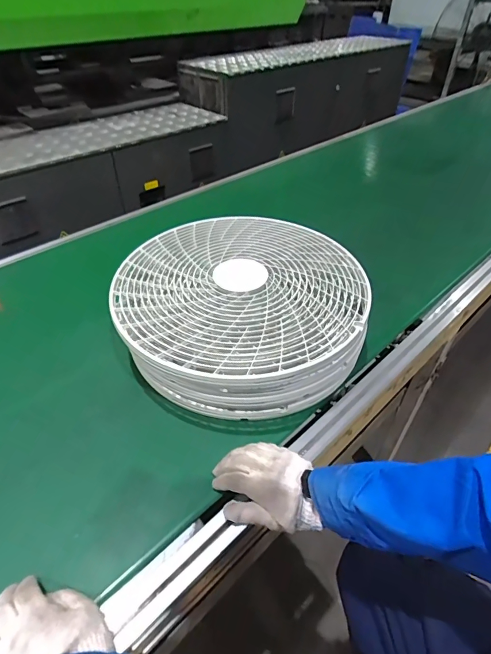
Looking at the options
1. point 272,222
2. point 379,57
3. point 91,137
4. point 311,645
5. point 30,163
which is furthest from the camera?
point 379,57

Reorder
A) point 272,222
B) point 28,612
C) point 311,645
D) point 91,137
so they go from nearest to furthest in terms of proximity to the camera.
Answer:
point 28,612, point 272,222, point 311,645, point 91,137

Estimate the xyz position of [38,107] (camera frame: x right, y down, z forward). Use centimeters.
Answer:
(-99.4, -105.4, 192.1)

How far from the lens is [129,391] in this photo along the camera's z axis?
27.81 inches

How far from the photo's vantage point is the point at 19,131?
1.74 meters

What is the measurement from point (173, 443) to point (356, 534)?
296mm

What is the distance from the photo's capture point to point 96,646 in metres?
0.41

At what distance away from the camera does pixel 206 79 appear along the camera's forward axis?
199.3cm

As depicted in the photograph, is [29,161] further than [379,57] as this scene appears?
No

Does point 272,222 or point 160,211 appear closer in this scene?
point 272,222

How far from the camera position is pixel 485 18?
1.87 m

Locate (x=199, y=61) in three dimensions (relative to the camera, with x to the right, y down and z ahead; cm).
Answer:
(-23.1, -134.2, 202.6)

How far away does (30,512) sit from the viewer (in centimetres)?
57.1

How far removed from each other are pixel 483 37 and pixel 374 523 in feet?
7.96

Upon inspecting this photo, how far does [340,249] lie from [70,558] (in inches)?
26.69

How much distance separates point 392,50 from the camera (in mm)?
2092

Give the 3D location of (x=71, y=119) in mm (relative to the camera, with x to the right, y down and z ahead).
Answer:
(-822, -980, 1895)

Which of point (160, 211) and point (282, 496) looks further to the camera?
point (160, 211)

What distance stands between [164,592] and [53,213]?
1.56m

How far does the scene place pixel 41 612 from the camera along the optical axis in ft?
1.36

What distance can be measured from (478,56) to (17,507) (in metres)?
2.69

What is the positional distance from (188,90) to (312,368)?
2.05 metres

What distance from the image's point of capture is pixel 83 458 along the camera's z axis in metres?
0.61
